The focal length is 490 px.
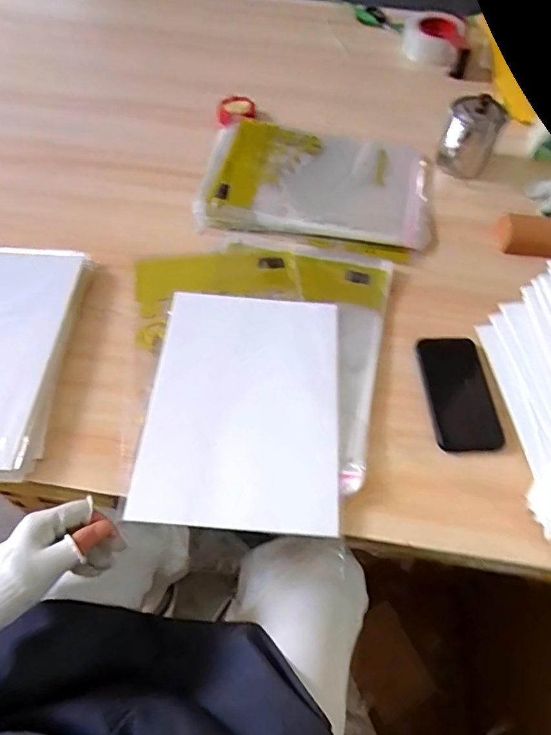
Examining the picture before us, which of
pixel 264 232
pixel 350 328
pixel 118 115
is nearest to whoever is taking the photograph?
pixel 350 328

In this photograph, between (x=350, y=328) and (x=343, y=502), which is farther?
(x=350, y=328)

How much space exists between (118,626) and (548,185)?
0.831m

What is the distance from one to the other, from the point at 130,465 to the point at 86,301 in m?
0.233

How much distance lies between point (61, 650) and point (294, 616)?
0.744 ft

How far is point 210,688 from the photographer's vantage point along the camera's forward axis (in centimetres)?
46.6

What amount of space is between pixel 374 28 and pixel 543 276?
778mm

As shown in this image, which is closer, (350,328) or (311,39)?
(350,328)

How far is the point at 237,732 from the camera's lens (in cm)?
42.6

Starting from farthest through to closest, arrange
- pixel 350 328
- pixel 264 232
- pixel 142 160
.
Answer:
1. pixel 142 160
2. pixel 264 232
3. pixel 350 328

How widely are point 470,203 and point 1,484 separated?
73.5cm

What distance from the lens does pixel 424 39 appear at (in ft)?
3.001

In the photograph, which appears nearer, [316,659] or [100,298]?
[316,659]

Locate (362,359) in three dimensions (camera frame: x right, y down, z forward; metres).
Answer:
(0.105, -0.010, 0.582)

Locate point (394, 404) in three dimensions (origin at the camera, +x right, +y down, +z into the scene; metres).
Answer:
(0.139, 0.043, 0.566)

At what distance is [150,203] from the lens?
2.503ft

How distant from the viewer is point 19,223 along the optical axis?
28.01 inches

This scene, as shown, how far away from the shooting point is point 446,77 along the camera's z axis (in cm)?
93.0

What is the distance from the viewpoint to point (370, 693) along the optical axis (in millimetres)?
1070

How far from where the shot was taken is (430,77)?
3.106 ft

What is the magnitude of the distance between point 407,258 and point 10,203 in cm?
58.5

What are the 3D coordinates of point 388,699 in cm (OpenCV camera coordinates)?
(24.3, 71.7, 105.1)

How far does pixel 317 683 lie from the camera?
0.461 metres
